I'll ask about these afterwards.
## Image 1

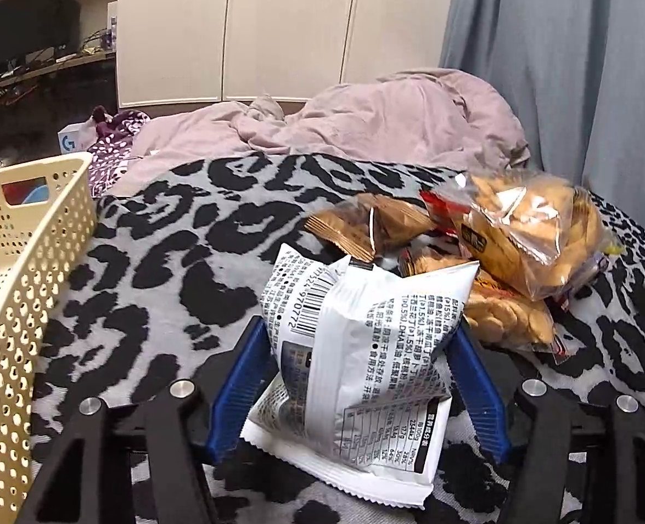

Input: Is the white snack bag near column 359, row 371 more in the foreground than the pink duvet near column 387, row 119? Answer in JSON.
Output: {"value": true}
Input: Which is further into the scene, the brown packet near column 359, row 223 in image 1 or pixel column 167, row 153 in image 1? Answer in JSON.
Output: {"value": "pixel column 167, row 153 in image 1"}
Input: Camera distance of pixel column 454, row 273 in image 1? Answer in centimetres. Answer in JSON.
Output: {"value_cm": 11.1}
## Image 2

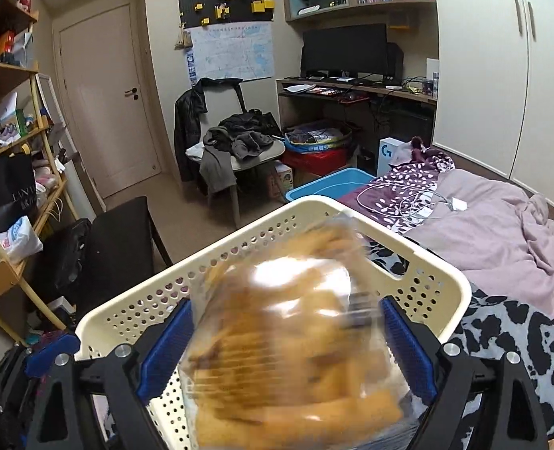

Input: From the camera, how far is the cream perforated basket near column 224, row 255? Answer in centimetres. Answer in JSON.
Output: {"value_cm": 22.6}
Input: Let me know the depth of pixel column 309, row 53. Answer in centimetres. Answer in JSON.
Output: {"value_cm": 169.7}
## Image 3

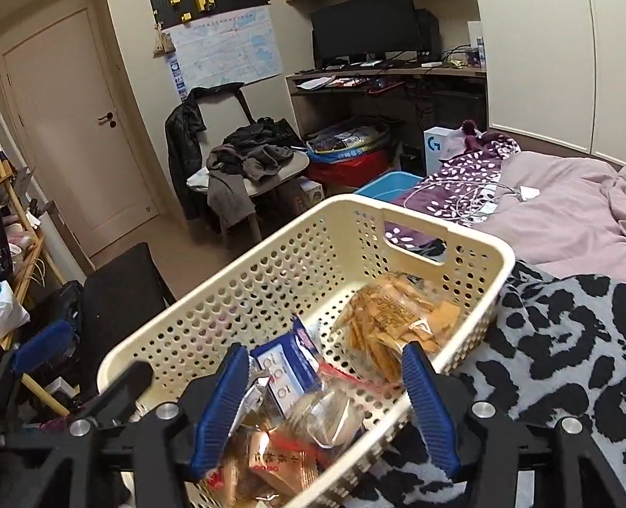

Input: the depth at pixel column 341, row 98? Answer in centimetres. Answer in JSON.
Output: {"value_cm": 229.8}
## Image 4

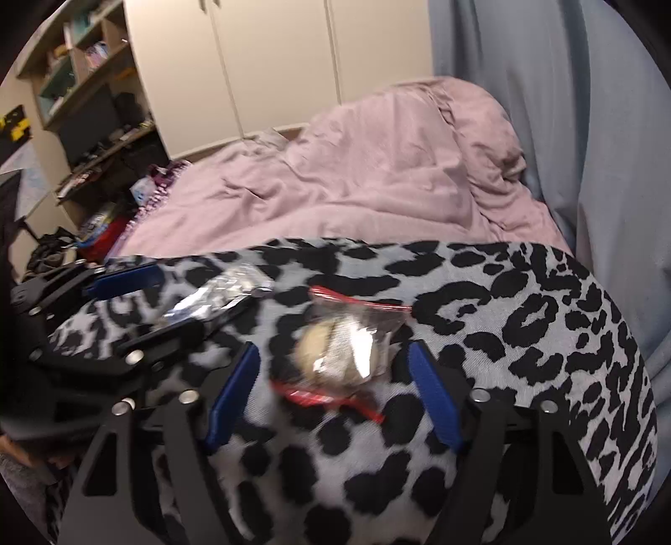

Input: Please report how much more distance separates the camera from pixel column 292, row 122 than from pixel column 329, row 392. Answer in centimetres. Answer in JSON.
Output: {"value_cm": 83.9}
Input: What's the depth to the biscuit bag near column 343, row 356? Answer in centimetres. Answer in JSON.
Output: {"value_cm": 11.4}
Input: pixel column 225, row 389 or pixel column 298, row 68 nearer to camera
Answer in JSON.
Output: {"value": "pixel column 225, row 389"}
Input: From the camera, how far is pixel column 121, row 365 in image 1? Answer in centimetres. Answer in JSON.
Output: {"value_cm": 14.8}
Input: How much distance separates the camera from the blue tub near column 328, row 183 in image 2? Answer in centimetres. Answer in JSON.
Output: {"value_cm": 129.7}
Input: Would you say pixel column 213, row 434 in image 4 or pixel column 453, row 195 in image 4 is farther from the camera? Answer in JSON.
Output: {"value": "pixel column 453, row 195 in image 4"}
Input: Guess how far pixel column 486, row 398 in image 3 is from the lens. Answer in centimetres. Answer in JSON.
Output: {"value_cm": 16.0}
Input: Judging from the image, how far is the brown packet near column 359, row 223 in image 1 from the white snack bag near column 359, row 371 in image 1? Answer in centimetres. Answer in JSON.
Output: {"value_cm": 14.4}
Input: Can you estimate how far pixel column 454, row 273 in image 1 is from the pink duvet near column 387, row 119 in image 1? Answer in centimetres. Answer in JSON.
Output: {"value_cm": 80.8}
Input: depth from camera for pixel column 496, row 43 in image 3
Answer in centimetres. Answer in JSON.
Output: {"value_cm": 83.9}
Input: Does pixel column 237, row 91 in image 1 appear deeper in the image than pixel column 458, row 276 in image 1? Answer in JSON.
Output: {"value": true}
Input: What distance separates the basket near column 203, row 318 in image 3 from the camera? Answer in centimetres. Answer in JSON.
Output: {"value_cm": 26.1}
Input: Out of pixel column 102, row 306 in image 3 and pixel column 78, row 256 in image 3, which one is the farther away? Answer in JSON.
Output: {"value": "pixel column 78, row 256 in image 3"}
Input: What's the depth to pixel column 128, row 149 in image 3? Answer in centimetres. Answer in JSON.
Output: {"value_cm": 224.2}
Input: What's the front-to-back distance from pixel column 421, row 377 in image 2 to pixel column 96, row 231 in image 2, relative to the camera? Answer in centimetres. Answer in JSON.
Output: {"value_cm": 79.2}
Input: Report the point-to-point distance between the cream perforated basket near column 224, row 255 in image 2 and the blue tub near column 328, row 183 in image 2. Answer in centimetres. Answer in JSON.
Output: {"value_cm": 114.7}
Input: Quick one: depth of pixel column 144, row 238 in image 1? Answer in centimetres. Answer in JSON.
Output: {"value_cm": 21.8}
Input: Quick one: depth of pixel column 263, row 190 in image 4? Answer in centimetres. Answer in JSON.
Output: {"value_cm": 53.9}
